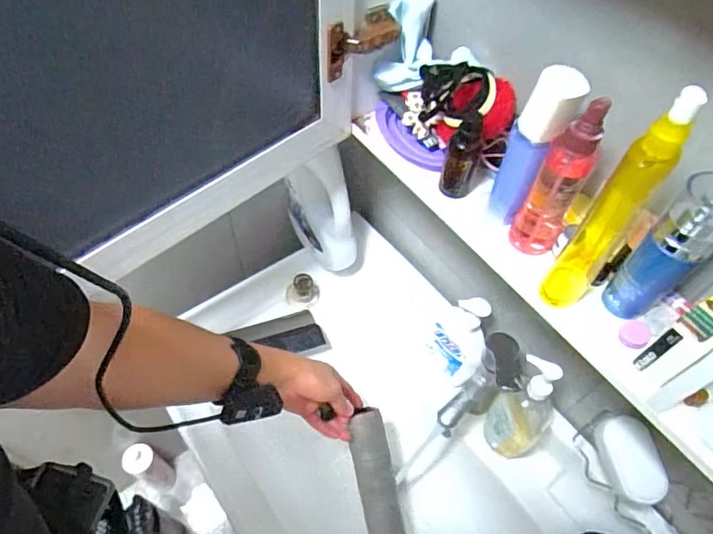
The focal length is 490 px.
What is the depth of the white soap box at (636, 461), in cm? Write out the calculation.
Endpoints: (613, 416), (649, 507)
True span ≈ 11.5 cm
Span in the image = √((649 - 613)² + (507 - 416)²) = 98 px
Depth = focal length · true span / span in the image = 490 · 11.5 / 98 = 57.5 cm
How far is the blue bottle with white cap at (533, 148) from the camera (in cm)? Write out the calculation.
Endpoints: (573, 67), (494, 217)
True span ≈ 15.9 cm
Span in the image = √((573 - 494)² + (217 - 67)²) = 170 px
Depth = focal length · true span / span in the image = 490 · 15.9 / 170 = 45.8 cm
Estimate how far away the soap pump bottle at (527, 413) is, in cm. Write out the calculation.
Endpoints: (554, 363), (497, 454)
True span ≈ 14.6 cm
Span in the image = √((554 - 497)² + (454 - 363)²) = 107 px
Depth = focal length · true span / span in the image = 490 · 14.6 / 107 = 66.9 cm
